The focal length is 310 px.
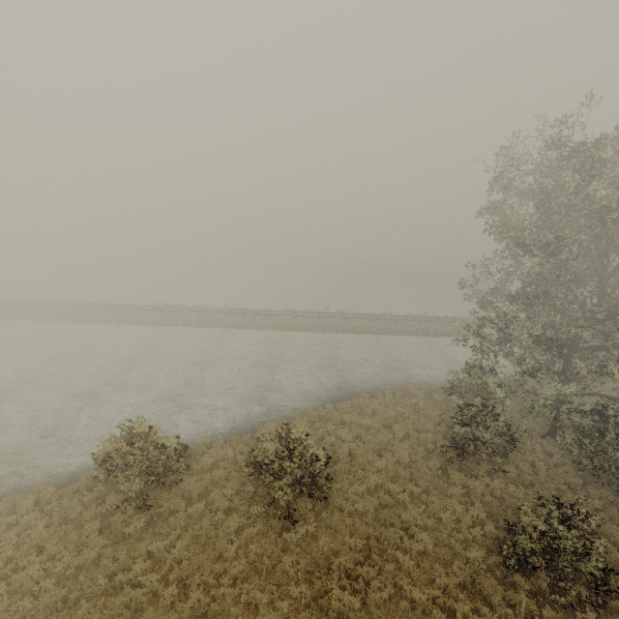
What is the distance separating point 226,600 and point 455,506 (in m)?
8.40

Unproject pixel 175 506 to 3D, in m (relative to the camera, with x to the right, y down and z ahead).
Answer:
(-4.88, 7.16, 11.27)

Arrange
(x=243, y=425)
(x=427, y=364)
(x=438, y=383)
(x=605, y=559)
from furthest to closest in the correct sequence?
(x=427, y=364), (x=438, y=383), (x=243, y=425), (x=605, y=559)

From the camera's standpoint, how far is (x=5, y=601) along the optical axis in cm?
820

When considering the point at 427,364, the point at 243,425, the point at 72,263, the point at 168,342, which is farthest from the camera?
the point at 72,263

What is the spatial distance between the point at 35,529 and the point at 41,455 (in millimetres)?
5091

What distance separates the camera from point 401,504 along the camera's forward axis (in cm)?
1216

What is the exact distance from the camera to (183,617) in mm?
7875

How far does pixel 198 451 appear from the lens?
543 inches

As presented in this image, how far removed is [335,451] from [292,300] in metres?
31.9

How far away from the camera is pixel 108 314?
3155cm

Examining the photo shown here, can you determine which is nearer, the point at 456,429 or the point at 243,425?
the point at 456,429

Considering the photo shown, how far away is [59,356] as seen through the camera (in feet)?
78.3

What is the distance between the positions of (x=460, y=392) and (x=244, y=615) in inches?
566

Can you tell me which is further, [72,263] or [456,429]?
[72,263]

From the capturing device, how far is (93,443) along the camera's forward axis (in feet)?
48.4

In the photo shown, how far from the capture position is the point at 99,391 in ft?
63.2

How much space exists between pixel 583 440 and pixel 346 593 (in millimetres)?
10572

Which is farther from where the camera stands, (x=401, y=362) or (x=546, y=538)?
(x=401, y=362)

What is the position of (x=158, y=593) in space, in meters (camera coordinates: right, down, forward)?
(-4.29, 8.04, 8.77)

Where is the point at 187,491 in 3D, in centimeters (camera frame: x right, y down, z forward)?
(-466, 695, 1180)

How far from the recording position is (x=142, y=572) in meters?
9.18
